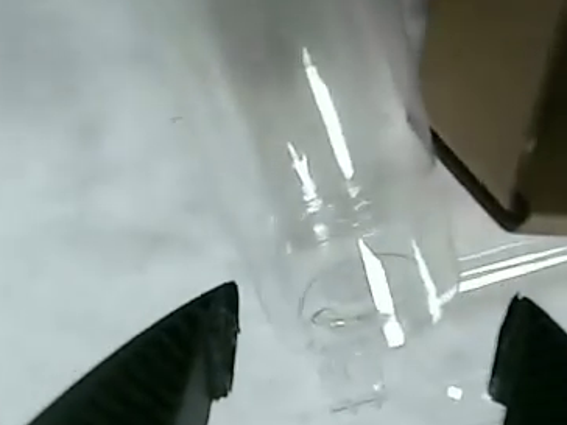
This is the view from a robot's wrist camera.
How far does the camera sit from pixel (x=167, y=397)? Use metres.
0.104 m
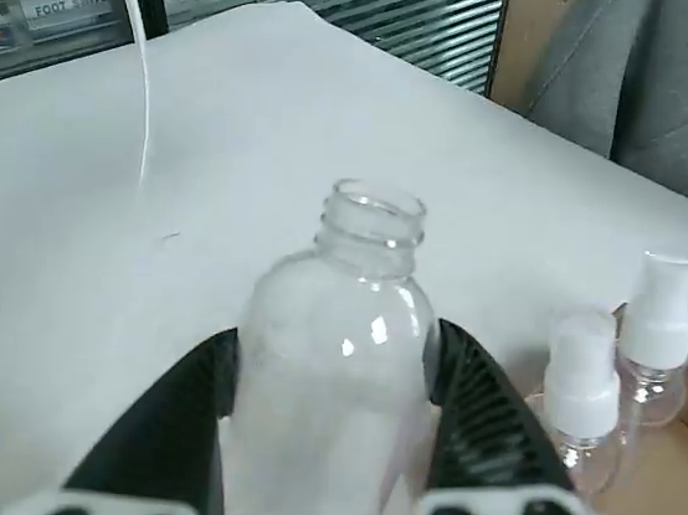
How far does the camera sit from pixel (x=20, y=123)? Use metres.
0.507 m
